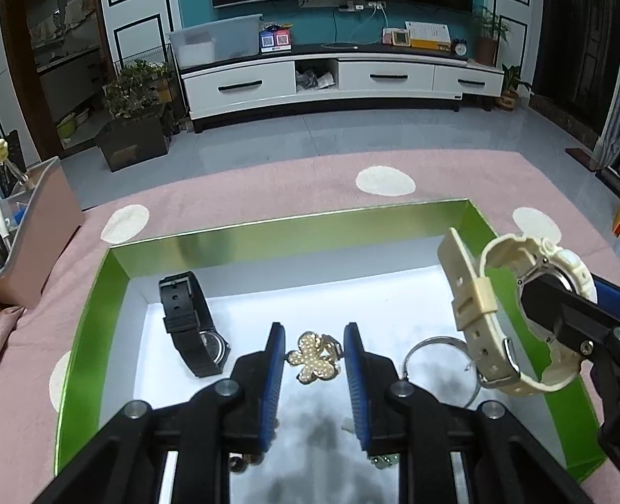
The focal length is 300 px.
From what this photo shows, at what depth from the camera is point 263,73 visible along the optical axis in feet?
4.581

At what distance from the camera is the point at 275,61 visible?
1359 mm

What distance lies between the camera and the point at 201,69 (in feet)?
4.274

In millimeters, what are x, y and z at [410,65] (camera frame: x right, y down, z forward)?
(579, -1084, 1453)

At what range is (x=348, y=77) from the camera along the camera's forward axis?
58.59 inches

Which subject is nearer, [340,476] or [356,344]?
[356,344]

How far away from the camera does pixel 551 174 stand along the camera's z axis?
120.7cm

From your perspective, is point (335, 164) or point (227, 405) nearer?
point (227, 405)

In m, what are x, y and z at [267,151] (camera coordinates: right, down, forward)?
(-0.198, -0.469, 1.356)

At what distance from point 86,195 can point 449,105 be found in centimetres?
224.4

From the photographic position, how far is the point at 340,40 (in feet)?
5.168

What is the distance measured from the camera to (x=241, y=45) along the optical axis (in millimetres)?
1300

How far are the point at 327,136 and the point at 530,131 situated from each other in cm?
150.2

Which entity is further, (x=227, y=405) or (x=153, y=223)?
(x=153, y=223)

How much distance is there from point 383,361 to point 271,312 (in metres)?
0.147

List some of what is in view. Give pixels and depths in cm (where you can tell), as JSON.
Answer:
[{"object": "flower brooch", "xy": [315, 359], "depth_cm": 11.3}, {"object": "green box", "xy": [292, 232], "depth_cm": 20.5}, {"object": "silver bangle", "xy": [436, 360]}, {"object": "black watch", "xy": [192, 323], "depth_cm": 16.7}]

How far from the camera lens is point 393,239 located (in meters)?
0.222

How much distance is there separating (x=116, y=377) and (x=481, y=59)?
2444 mm
